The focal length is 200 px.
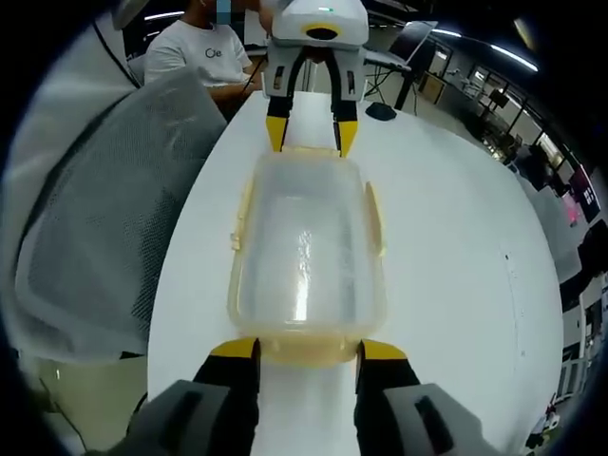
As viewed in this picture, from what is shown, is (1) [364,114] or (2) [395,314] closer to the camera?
(2) [395,314]

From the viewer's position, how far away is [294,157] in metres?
0.207

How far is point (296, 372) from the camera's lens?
0.160m

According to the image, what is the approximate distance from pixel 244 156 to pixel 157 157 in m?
0.141

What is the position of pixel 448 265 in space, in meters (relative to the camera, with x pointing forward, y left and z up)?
(0.232, -0.206, -0.034)

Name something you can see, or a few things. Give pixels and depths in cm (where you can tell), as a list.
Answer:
- white table (456, 266): 23.3 cm
- grey mesh chair (95, 218)
- clear plastic container (304, 252)
- dark mouse (380, 111): 39.8 cm
- seated person (204, 52)

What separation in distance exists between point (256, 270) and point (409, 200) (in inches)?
9.82

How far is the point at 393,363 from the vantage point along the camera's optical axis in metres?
0.072

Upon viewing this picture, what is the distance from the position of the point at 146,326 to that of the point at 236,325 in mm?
120

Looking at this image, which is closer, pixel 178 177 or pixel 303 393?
pixel 303 393

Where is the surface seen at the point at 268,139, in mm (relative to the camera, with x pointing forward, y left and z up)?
(317, 65, 182)

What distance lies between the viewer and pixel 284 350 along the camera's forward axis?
0.356 ft

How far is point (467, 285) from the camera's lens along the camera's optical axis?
21.9cm

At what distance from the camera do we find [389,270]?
220 mm

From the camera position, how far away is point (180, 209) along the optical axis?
0.258 m

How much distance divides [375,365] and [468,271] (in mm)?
272

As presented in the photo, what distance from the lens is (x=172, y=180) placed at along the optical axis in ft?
0.797

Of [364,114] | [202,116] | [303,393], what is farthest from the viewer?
[364,114]
